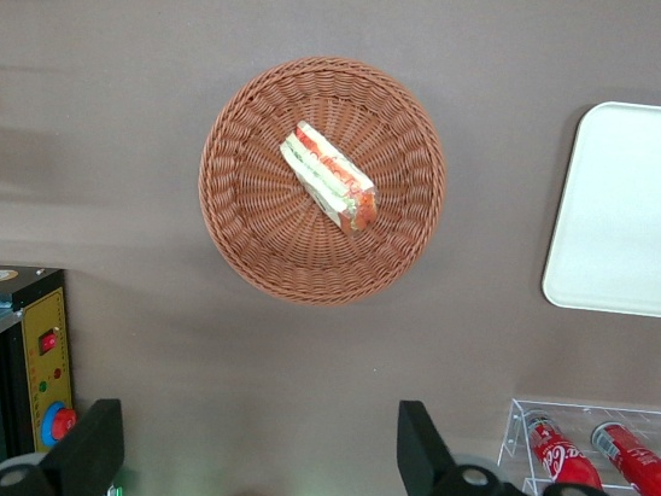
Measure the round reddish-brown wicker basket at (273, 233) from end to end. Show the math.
True size ≈ 29.2 cm
Endpoints: (266, 291), (377, 70)
Size in pixels = √((377 − 266)² + (291 − 70)²) = 247 px
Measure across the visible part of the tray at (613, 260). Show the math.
True size ≈ 26.5 cm
Endpoints: (610, 310), (632, 104)
Size in pixels = √((632 − 610)² + (310 − 104)²) = 207 px
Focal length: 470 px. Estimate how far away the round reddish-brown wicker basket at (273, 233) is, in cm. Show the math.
Distance from the camera = focal length × true size / size in pixels = 470 × 29.2 / 247 = 55.6 cm
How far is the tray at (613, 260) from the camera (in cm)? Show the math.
Distance from the camera = focal length × true size / size in pixels = 470 × 26.5 / 207 = 60.2 cm
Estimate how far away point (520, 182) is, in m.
0.599
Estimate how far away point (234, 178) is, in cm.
60.0
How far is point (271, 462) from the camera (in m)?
0.712
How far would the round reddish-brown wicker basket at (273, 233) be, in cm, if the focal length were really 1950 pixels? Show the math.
Distance from the camera = focal length × true size / size in pixels = 1950 × 29.2 / 247 = 230.5 cm
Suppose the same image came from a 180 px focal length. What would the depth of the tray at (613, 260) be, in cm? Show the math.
Distance from the camera = focal length × true size / size in pixels = 180 × 26.5 / 207 = 23.0 cm
